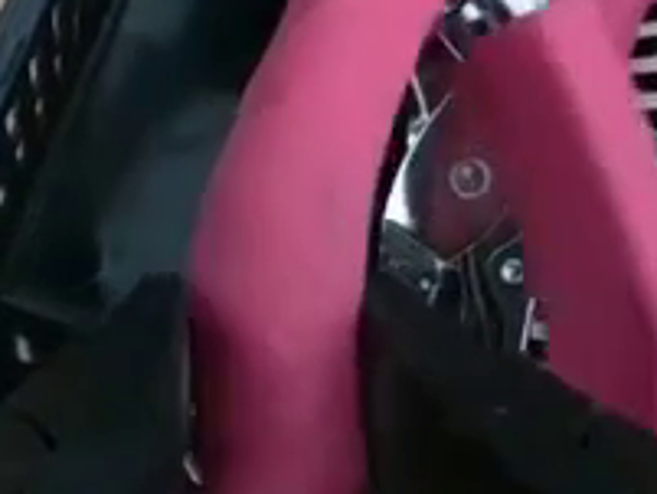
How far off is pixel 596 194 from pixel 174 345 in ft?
0.207

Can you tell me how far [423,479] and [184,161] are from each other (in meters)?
0.098

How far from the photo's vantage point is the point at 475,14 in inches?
5.70

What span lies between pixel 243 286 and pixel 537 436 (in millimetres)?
35

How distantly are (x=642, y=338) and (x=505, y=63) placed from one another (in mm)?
37

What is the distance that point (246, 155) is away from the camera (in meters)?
0.109

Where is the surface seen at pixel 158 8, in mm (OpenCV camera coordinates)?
(-29, -40, 171)

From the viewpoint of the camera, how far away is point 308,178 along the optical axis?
0.346 feet

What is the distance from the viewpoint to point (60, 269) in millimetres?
165

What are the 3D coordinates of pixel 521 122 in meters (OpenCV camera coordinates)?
(0.023, -0.016, 0.137)

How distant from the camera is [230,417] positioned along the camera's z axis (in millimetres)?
99

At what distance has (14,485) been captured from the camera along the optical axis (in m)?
0.062

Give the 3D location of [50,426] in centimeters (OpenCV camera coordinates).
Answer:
(-1.9, 1.2, 7.0)

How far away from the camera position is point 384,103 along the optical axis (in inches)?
4.52

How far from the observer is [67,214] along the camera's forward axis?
166 millimetres

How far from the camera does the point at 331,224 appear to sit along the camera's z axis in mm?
104
